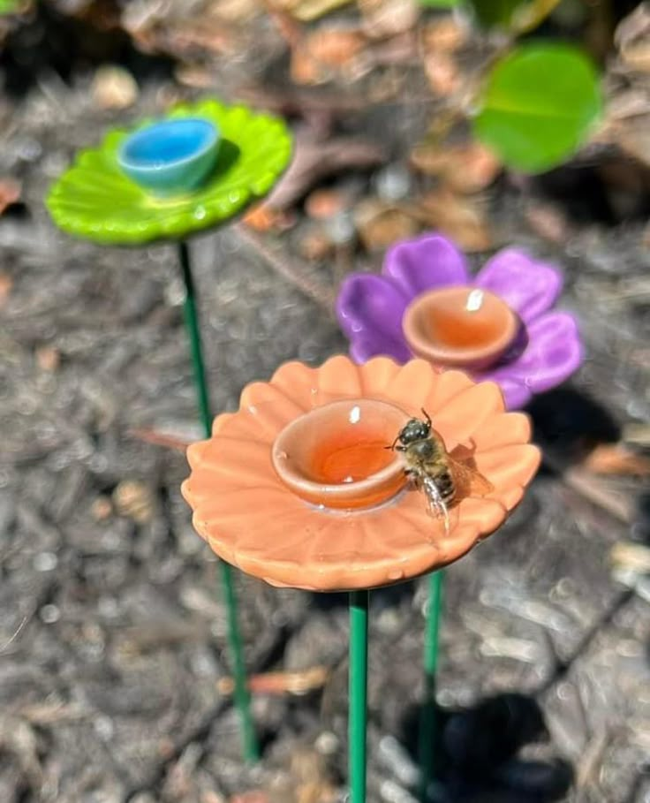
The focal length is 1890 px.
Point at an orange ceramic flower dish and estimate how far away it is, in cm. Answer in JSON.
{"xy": [349, 473], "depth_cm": 36.0}
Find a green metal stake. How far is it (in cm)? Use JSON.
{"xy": [224, 569], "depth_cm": 46.5}
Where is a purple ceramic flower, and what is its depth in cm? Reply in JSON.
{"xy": [448, 269], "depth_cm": 48.4}
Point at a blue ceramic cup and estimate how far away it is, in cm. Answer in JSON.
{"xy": [170, 155], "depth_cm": 44.7}
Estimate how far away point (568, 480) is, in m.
0.543
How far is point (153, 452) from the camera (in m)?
0.565
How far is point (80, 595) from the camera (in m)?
0.525
